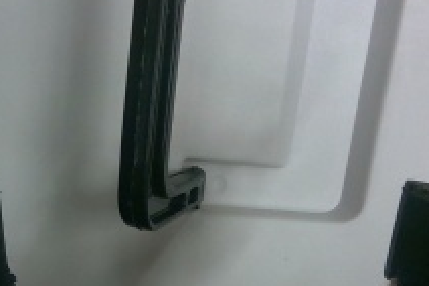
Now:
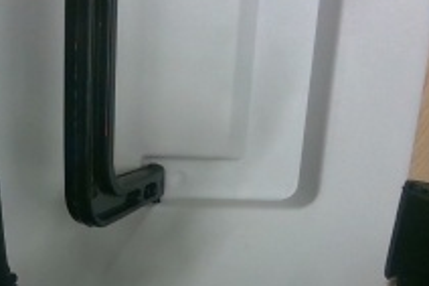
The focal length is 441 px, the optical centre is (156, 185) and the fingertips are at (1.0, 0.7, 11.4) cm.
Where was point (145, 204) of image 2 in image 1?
[187, 210]
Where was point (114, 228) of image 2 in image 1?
[159, 233]
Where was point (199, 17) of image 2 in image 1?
[253, 16]
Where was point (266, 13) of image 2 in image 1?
[321, 16]
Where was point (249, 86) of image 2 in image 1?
[299, 91]
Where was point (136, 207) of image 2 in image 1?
[181, 212]
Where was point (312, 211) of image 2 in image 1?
[355, 226]
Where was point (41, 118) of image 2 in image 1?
[81, 113]
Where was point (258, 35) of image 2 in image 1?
[311, 38]
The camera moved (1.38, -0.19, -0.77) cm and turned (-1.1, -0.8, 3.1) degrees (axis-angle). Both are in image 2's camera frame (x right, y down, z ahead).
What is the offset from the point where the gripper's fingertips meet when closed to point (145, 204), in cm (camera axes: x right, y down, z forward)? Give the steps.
Match in image 1: (187, 210)
Lens distortion: small
With the camera's turn undone = (187, 210) rotated by (1.1, 0.8, -3.1) degrees = (194, 200)
Parallax in x = 194 − 145 = 49 px
Pixels from centre = 194 − 156 = 38 px
Depth = (focal length × move right − pixels from centre × move ahead) ÷ parallax = (441 × 1.38 − 38 × (-0.77)) ÷ 49 = (608.58 − (-29.26)) ÷ 49 = 637.84 ÷ 49 = 13.0 cm
Right of the camera = (x − centre x) × depth ÷ focal length = (145 − 156) × 13.0 ÷ 441 = -0.3 cm
Down from the camera = (y − centre y) × depth ÷ focal length = (204 − 185) × 13.0 ÷ 441 = 0.6 cm
From the fingertips = (right, down, depth) − fingertips = (-0.3, 0.6, 13.0) − (1.0, 0.7, 11.4) = (-1.3, -0.1, 1.6) cm
Is that point where the fingertips would close? no
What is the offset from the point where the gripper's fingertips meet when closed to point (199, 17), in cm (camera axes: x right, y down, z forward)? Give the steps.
Match in image 1: (253, 16)
Lens distortion: small
With the camera's turn undone = (253, 16) rotated by (1.1, 0.8, -3.1) degrees = (251, 0)
Parallax in x = 251 − 199 = 52 px
Pixels from centre = 251 − 156 = 95 px
Depth = (focal length × move right − pixels from centre × move ahead) ÷ parallax = (441 × 1.38 − 95 × (-0.77)) ÷ 52 = (608.58 − (-73.15)) ÷ 52 = 681.73 ÷ 52 = 13.1 cm
Right of the camera = (x − centre x) × depth ÷ focal length = (199 − 156) × 13.1 ÷ 441 = 1.3 cm
Down from the camera = (y − centre y) × depth ÷ focal length = (17 − 185) × 13.1 ÷ 441 = -5.0 cm
From the fingertips = (right, down, depth) − fingertips = (1.3, -5.0, 13.1) − (1.0, 0.7, 11.4) = (0.3, -5.7, 1.7) cm
Is that point where the fingertips would close? no
